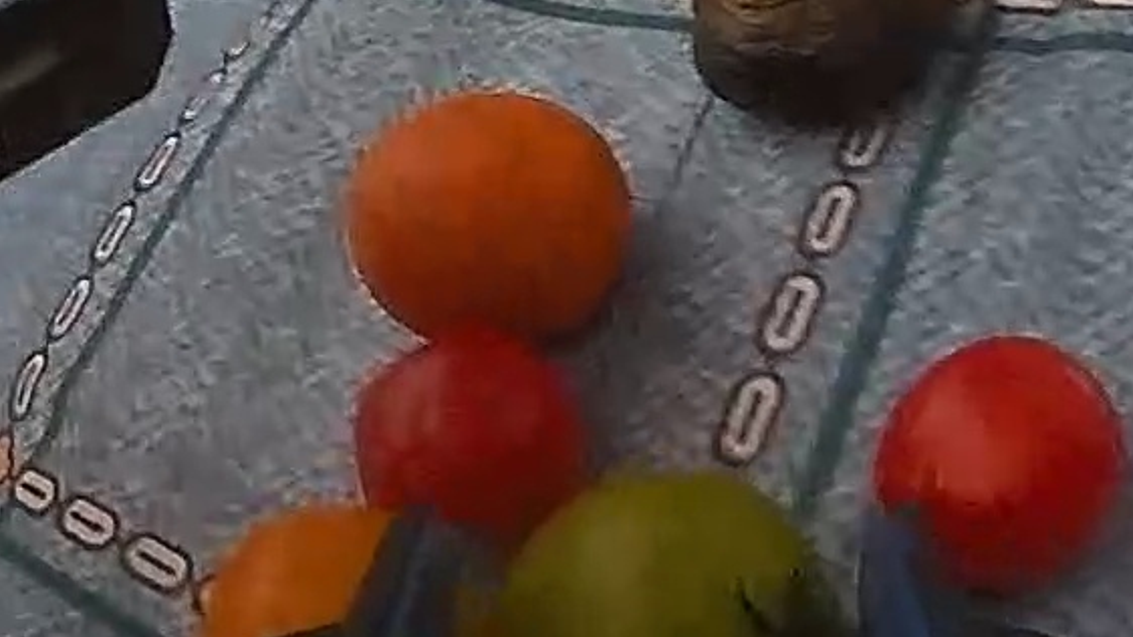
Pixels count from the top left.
Input: Consider the orange fruit located at column 486, row 208. Is the red tomato located at column 1002, row 446 to its right or its left in the image?
Output: right
Input: Is a gripper opening of 0.8 inches too small to fit around the orange fruit located at column 486, row 208?
Output: yes
Input: Using the orange fruit located at column 486, row 208 as the anchor, which vertical direction in the image is the red tomato located at column 1002, row 446? Answer up or down.
Output: down
